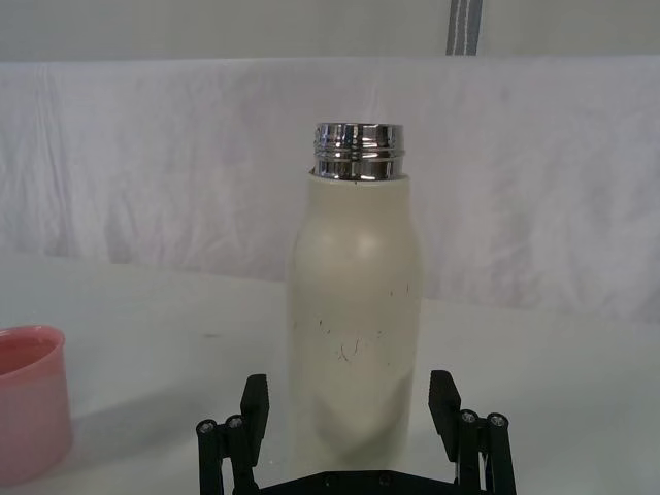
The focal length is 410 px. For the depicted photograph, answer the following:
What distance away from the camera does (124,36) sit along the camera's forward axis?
0.844 metres

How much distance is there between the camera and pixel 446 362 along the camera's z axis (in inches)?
15.69

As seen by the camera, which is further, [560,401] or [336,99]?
[336,99]

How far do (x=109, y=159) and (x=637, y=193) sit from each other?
2.508 ft

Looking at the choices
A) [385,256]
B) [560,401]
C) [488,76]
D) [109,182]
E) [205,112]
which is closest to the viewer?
[385,256]

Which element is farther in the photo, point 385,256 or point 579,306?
point 579,306

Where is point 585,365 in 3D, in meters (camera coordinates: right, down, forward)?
(0.247, 0.110, 0.395)

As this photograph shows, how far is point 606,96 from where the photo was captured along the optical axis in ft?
1.578

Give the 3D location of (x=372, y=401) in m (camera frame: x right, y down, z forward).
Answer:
(0.018, 0.069, 0.189)

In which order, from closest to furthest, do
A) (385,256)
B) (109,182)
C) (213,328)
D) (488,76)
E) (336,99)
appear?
(385,256) < (213,328) < (488,76) < (336,99) < (109,182)

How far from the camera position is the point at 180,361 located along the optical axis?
1.292 feet

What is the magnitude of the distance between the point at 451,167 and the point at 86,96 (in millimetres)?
571

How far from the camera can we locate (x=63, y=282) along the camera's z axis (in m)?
0.573

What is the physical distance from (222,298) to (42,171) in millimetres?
439

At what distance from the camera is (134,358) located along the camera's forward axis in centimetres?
39.7

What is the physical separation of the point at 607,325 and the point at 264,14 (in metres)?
0.767

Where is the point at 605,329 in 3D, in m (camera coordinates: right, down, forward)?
(0.314, 0.087, 0.465)

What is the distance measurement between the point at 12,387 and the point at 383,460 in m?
0.219

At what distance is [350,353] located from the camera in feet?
0.591

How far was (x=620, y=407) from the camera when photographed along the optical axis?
0.337 m

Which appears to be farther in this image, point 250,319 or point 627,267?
point 627,267

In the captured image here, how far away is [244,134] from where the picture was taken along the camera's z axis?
23.27 inches

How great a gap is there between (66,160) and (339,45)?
1.705ft
